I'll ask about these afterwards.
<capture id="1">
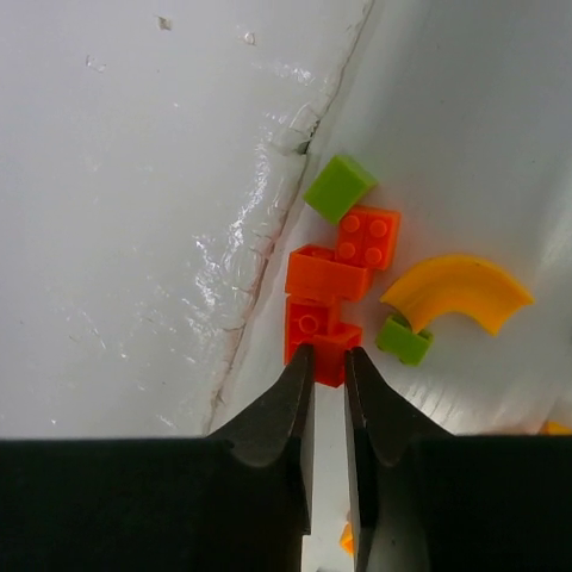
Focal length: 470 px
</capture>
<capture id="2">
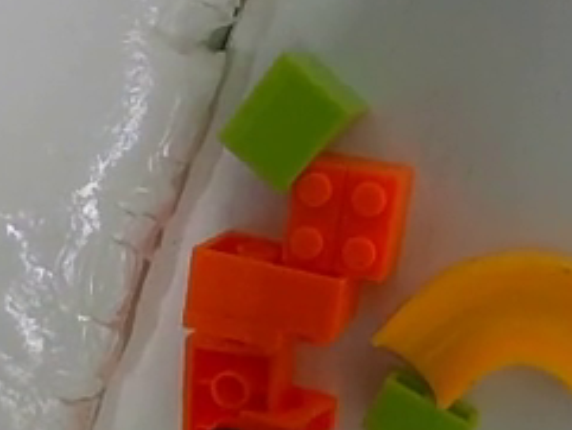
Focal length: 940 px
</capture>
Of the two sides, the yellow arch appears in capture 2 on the right.
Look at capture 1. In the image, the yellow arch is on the right.
